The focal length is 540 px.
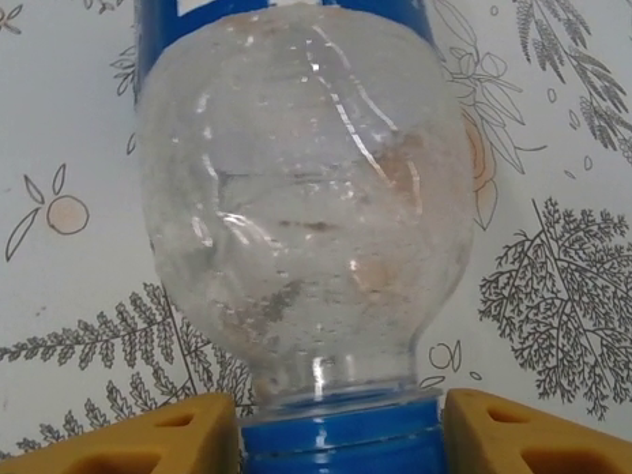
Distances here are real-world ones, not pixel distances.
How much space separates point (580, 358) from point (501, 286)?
28mm

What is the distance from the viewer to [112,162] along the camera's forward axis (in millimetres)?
118

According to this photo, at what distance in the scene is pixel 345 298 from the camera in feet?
0.239

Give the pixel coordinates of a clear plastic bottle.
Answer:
(296, 210)

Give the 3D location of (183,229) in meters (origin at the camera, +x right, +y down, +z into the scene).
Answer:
(-0.019, -0.001, 0.077)

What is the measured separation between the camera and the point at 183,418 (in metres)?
0.083

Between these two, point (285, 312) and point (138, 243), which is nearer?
point (285, 312)

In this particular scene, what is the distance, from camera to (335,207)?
7.2 centimetres

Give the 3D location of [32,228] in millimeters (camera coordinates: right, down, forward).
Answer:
(-57, -2, 109)

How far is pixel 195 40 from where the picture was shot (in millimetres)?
77

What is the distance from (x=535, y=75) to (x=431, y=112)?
108 millimetres

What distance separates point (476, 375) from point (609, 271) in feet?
0.184

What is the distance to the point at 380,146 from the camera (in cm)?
7.4

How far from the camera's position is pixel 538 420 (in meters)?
0.078

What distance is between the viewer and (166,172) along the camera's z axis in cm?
7.9

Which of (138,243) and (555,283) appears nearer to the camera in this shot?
(138,243)

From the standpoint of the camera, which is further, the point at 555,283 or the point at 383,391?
the point at 555,283

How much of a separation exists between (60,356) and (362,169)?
0.227 ft
